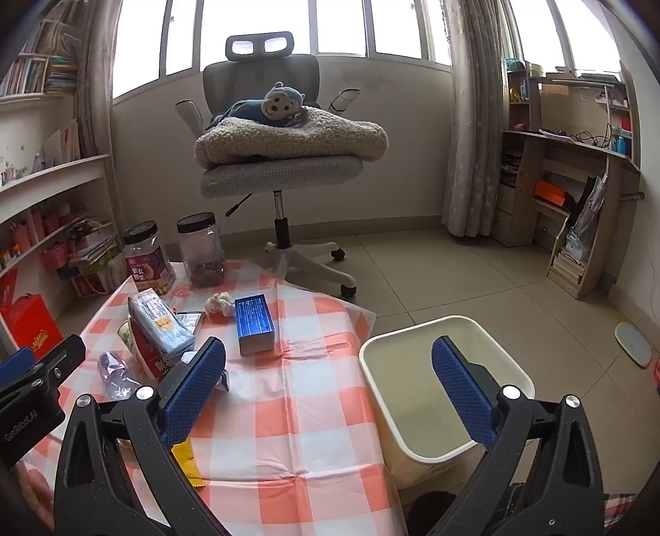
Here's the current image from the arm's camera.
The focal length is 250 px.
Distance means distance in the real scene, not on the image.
Compute the norm of the vector from the spot at pixel (x=265, y=196) to the spot at pixel (x=394, y=374).
Answer: 119.0 cm
What's the spatial distance between the spot at pixel (x=353, y=118) and the spot at pixel (x=373, y=276)?
Answer: 86.8 cm
Estimate the distance between the camera and the spot at pixel (x=203, y=124).
Answer: 81.2 cm
What's the z-distance of the spot at pixel (x=353, y=118) from the camera?
Answer: 121.4 cm
Depth estimate for the spot at pixel (x=390, y=421), please.
Answer: 25.6 cm
